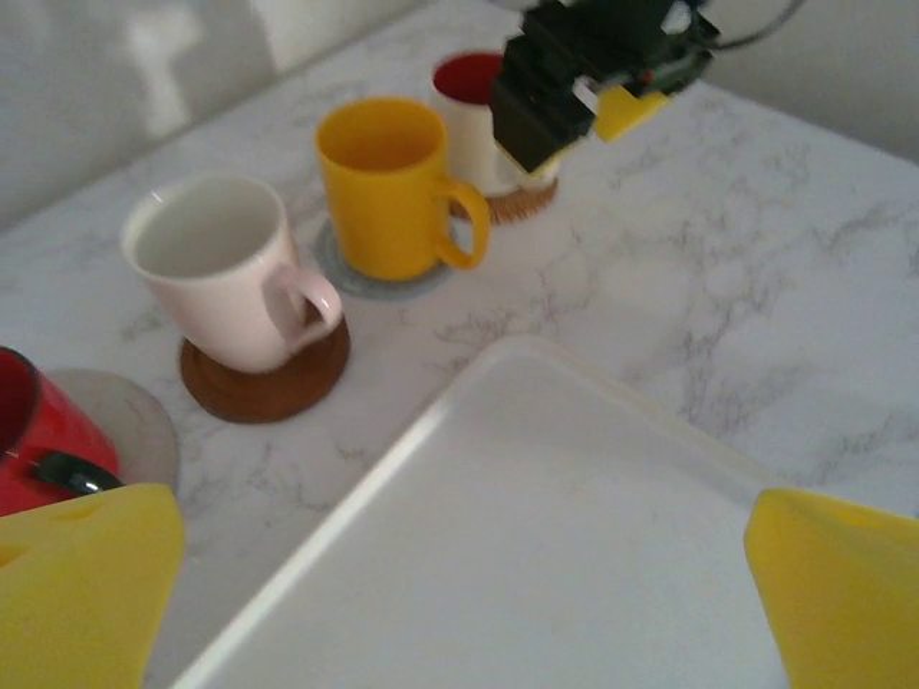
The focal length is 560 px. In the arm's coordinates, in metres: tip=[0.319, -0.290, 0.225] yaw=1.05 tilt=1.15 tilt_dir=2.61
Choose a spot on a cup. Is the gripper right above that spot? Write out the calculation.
Cup: at (474, 108)
Spot straight below the gripper: (460, 669)
Gap right in the image ≈ 0.007 m
Gap up in the image ≈ 0.323 m
Image right, in the arm's axes = (cos(yaw), sin(yaw)) = (cos(1.05), sin(1.05)) = (0.498, 0.867)
Image up, in the arm's axes = (-sin(yaw), cos(yaw)) = (-0.867, 0.498)
Move = gap right * image right + gap up * image up = 0.007 * (0.498, 0.867) + 0.323 * (-0.867, 0.498) = (-0.277, 0.167) m
Goal = tip + move = (0.319, -0.290) + (-0.277, 0.167) = (0.042, -0.123) m
Distance to move = sqrt((-0.277)^2 + 0.167^2) = 0.323 m
Lined up (within 0.02 m)? 0.323 >= 0.02, so no
